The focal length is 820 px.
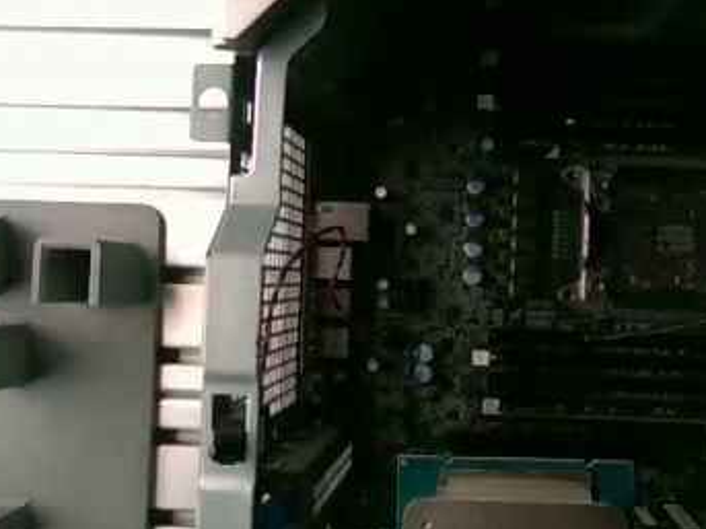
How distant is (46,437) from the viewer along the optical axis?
421mm

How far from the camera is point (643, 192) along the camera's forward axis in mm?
362

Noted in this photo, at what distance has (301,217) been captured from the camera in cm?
34.4

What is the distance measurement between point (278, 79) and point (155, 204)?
18.5 cm

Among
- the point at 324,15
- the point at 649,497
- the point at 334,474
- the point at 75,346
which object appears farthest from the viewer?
the point at 75,346

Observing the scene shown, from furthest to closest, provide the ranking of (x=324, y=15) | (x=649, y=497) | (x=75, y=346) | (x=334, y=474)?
(x=75, y=346) → (x=649, y=497) → (x=334, y=474) → (x=324, y=15)

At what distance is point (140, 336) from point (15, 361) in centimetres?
5.9

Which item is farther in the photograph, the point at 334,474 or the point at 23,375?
the point at 23,375

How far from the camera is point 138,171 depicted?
0.42 meters

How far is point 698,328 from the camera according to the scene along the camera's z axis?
1.174ft

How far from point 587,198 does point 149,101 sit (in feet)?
0.73

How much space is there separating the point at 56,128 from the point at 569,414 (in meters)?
0.29

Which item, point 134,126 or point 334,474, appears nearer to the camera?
point 334,474

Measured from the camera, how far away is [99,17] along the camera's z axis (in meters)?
0.43

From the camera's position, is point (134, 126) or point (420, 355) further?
point (134, 126)

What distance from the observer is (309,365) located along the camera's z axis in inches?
14.37

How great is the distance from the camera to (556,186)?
0.37m

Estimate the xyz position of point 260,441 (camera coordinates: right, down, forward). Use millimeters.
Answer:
(-26, 51, 242)

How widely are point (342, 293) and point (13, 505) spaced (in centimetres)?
19.4

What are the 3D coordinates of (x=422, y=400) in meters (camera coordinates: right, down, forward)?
(0.033, 0.063, 0.378)

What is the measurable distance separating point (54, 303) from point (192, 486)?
0.361 feet

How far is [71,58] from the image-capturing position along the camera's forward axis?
1.412ft

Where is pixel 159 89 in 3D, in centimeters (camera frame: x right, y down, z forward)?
(-9.5, -8.8, 42.3)
